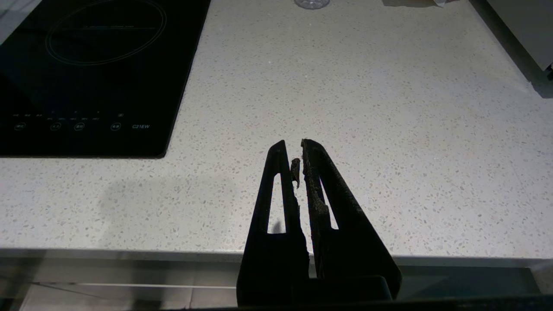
Q: depth from camera for the spot at pixel (447, 245)
In inches, please. Answer in JSON.
A: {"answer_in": 9.9}
Q: Please tell me the depth of the spot at pixel (336, 59) as seen from the camera. In inches, please. Answer in JSON.
A: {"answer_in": 15.5}
Q: The spot at pixel (65, 247) vs the spot at pixel (326, 54), which is nearer the lens? Answer in JSON.
A: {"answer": "spot at pixel (65, 247)"}
Q: Camera distance of the spot at pixel (424, 49), in inches? Answer in JSON.
A: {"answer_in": 15.8}
